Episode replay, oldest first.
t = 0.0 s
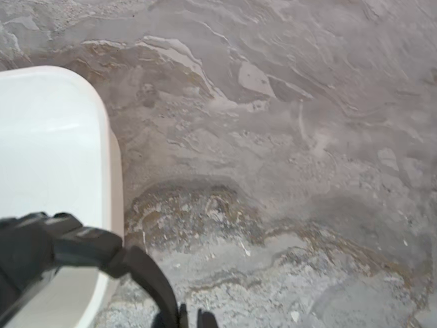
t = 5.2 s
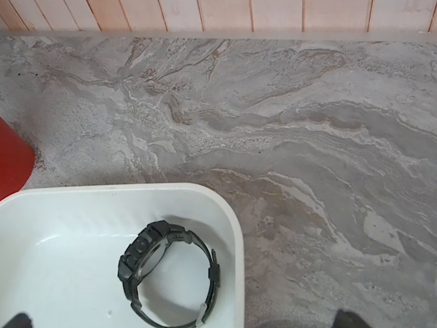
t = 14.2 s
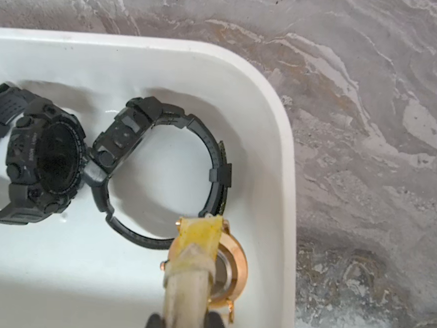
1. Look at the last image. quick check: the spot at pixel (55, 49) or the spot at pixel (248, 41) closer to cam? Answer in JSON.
{"estimate": "spot at pixel (55, 49)"}
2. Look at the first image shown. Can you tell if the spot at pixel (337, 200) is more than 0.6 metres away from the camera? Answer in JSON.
{"estimate": false}
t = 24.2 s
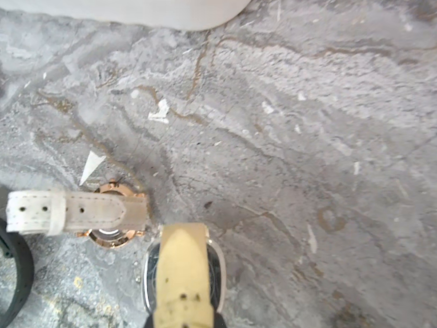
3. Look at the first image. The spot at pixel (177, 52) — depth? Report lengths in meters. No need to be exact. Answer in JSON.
{"estimate_m": 0.29}
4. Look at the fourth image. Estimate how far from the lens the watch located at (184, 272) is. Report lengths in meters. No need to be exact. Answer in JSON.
{"estimate_m": 0.09}
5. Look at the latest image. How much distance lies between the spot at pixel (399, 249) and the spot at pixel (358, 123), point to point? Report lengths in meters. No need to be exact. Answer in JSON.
{"estimate_m": 0.06}
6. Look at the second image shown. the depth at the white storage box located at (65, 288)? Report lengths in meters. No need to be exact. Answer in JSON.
{"estimate_m": 0.32}
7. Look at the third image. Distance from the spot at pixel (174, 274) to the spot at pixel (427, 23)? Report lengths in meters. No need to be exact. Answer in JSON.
{"estimate_m": 0.25}
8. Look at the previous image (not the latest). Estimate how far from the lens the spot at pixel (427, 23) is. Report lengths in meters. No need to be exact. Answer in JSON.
{"estimate_m": 0.25}
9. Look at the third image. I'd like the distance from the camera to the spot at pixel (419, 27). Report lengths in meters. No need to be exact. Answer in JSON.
{"estimate_m": 0.24}
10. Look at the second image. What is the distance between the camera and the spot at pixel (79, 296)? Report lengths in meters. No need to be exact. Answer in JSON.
{"estimate_m": 0.31}
